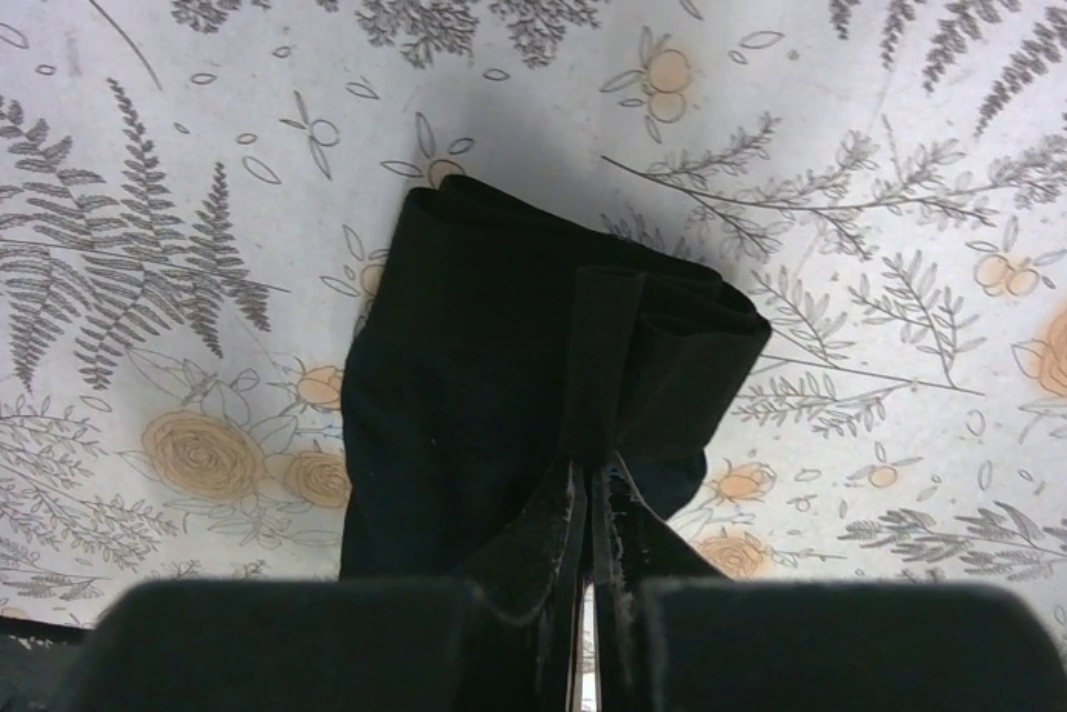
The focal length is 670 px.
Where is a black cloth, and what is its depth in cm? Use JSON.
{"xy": [552, 342], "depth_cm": 19.9}
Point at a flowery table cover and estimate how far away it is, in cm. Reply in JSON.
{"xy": [943, 168], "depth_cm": 16.8}
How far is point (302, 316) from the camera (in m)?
0.194
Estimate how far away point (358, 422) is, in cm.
22.8
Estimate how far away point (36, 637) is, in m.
0.282
